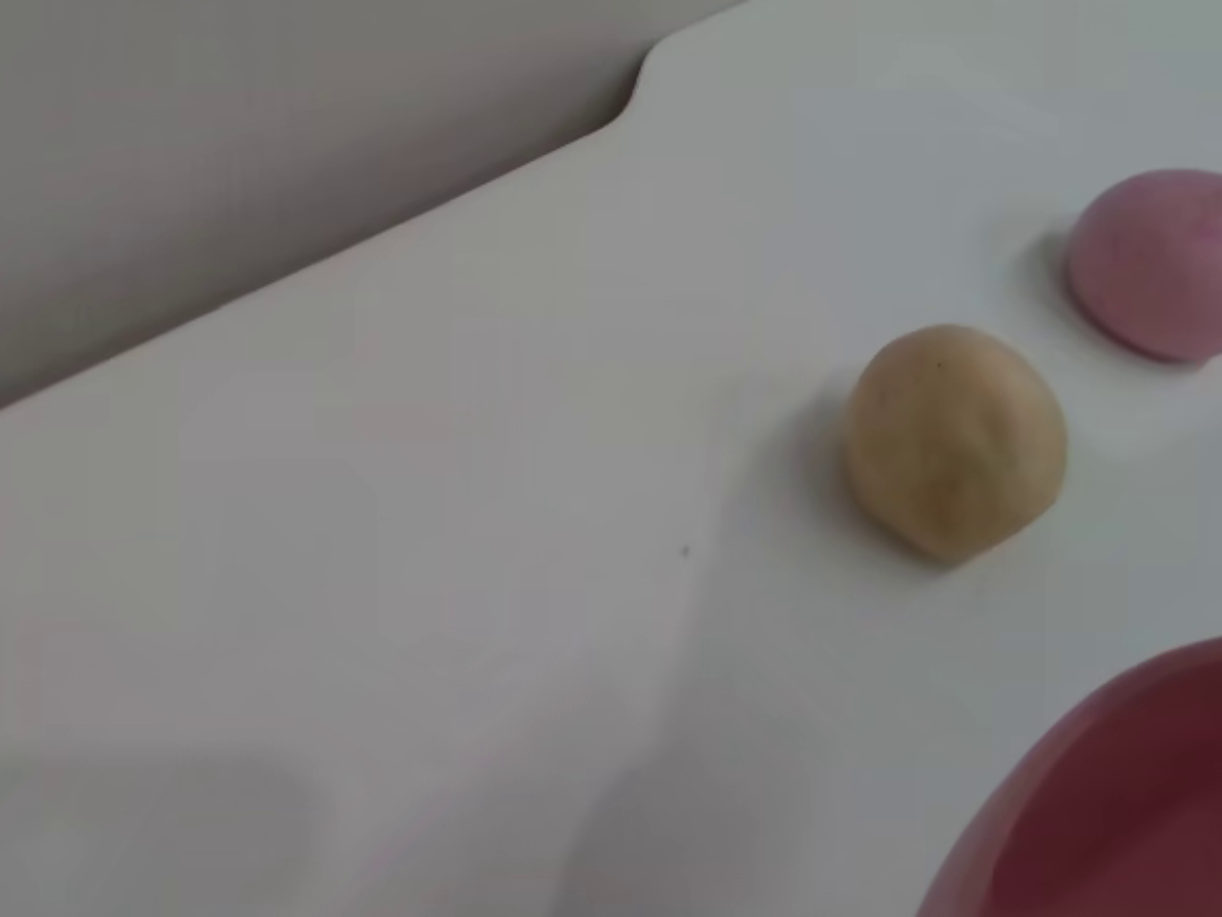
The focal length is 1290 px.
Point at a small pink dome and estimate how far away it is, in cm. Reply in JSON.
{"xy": [1167, 245], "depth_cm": 41.4}
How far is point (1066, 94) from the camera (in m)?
0.52
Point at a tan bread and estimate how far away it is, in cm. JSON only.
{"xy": [955, 429], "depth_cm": 35.0}
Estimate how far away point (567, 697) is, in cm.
31.7
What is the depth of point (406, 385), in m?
0.36
